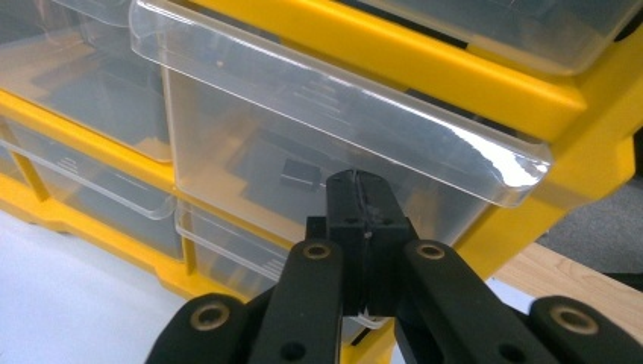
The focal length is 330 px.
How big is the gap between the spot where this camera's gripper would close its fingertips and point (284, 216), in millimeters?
39

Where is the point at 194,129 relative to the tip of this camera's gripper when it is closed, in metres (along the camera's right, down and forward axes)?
(-0.059, -0.027, 0.020)

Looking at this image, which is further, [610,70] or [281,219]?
[281,219]

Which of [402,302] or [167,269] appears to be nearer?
[402,302]

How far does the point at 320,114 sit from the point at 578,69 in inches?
2.51

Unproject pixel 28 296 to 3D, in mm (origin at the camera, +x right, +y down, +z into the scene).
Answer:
(-189, 74, 212)

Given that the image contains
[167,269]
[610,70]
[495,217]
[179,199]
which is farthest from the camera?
[167,269]

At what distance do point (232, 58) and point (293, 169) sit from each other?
0.137ft

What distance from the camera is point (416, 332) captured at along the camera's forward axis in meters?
0.070

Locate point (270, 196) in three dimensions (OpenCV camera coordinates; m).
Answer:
(-0.021, 0.006, 0.139)

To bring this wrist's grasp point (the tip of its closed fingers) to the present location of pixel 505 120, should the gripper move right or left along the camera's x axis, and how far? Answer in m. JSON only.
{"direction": "right", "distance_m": 0.038}

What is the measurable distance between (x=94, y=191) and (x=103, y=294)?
0.241 feet

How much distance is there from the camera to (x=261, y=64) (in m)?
0.093

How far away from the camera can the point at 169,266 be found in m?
0.221

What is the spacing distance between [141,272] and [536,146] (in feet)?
0.828

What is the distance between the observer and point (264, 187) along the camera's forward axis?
0.139 m

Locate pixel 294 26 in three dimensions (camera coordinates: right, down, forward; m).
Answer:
(-0.007, -0.042, 0.088)

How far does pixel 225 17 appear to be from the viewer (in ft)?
0.317

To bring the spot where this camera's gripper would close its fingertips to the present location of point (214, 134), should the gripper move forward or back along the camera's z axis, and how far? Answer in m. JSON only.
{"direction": "forward", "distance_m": 0.018}

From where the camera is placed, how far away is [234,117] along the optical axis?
122 mm

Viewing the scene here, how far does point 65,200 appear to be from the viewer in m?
0.227

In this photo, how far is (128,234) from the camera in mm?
225

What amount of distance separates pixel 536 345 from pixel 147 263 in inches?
9.05

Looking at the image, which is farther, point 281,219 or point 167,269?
point 167,269

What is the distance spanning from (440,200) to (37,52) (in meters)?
0.175

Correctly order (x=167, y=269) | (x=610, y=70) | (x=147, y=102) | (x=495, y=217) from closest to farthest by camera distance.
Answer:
(x=610, y=70)
(x=495, y=217)
(x=147, y=102)
(x=167, y=269)

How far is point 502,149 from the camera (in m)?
0.082
